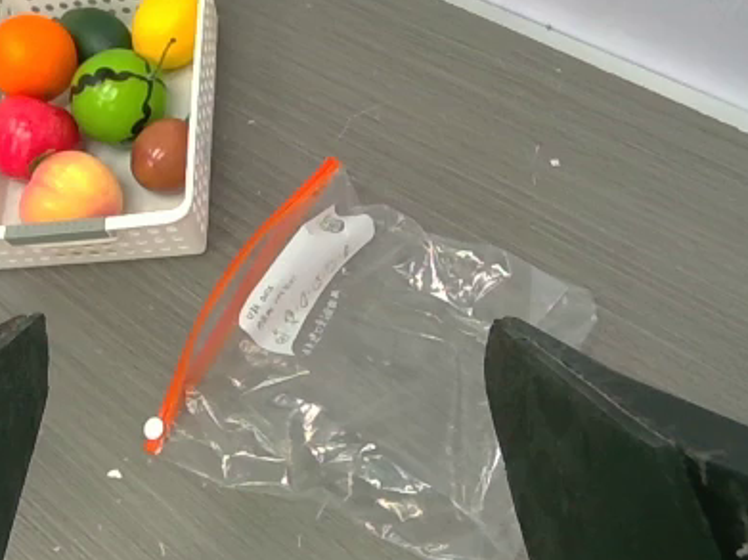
Q1. The lemon stays where it is. Does the orange fruit near (31, 52) need to be moved left or right to reach it?
A1. right

Q2. Seen from the wrist camera, is moving the orange fruit near (31, 52) toward the bag near (330, 381) a move to the right or to the left?
A2. right

Q3. As the image shows it, is the bag near (330, 381) left or right of the brown fruit near (159, 151)?
A3. right

